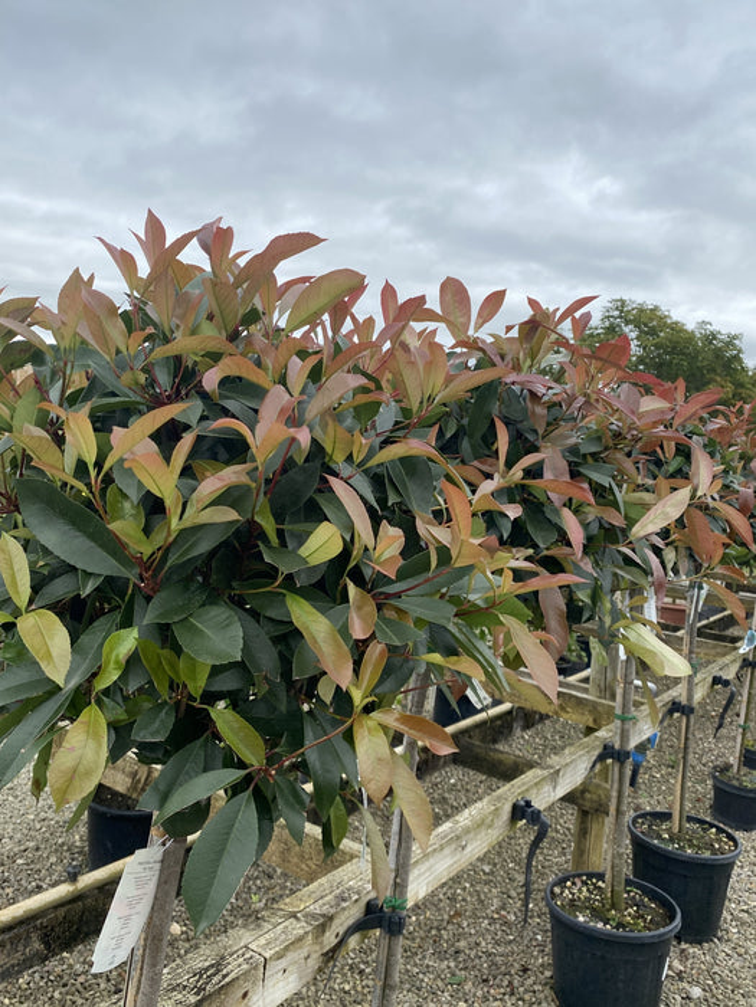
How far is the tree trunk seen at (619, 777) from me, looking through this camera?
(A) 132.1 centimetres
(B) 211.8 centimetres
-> B
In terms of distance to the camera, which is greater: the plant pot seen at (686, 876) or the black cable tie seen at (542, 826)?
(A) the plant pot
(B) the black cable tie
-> A
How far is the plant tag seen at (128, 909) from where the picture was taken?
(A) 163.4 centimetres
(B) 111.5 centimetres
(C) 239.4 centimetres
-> B
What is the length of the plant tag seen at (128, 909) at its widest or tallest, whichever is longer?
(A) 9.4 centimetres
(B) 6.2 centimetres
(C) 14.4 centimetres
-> C
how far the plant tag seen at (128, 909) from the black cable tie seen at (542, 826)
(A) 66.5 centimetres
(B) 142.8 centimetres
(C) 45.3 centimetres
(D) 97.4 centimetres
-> D
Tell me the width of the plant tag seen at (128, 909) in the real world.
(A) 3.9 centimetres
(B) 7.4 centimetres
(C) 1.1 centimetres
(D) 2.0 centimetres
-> A
